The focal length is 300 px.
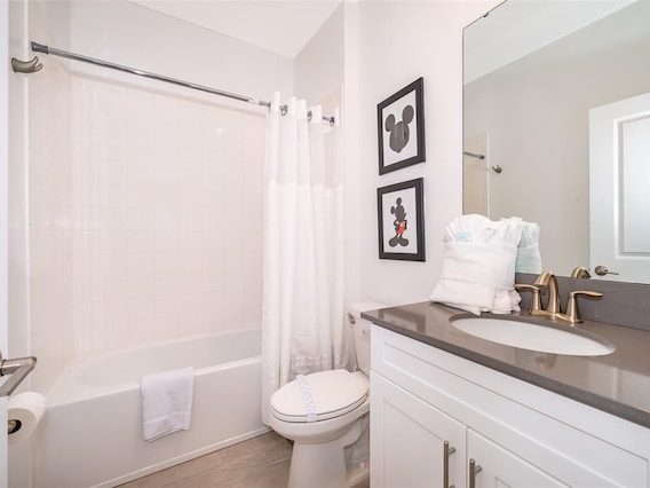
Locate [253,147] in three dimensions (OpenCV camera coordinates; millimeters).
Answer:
(-582, -796, 2494)

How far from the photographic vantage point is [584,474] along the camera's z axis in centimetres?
50

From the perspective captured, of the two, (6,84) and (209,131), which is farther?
(209,131)

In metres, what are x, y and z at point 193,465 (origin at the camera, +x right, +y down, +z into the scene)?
(-0.67, 1.14, 1.58)

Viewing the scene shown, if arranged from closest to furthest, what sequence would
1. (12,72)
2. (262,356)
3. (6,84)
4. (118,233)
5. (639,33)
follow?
(6,84)
(639,33)
(12,72)
(262,356)
(118,233)

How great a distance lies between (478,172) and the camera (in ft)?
3.99

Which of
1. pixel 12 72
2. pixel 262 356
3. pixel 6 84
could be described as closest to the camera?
pixel 6 84

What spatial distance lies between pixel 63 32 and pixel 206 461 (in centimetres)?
254

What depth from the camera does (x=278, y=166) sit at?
179 cm

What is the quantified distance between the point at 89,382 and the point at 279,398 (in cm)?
121

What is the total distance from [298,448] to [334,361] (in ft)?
1.94

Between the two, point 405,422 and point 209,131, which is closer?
point 405,422

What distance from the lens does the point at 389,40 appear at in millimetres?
1658

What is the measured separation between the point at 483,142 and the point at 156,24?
2307 millimetres

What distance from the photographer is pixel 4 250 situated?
58 cm

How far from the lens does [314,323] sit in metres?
1.79

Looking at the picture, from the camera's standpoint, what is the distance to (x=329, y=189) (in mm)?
1916

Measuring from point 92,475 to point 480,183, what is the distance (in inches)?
83.5

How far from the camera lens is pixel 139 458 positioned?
149 cm

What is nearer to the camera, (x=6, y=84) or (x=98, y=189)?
(x=6, y=84)

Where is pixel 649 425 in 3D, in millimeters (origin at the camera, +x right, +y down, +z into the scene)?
(480, 268, 420)

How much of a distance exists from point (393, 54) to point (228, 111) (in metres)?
1.36

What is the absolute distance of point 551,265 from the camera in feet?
3.27
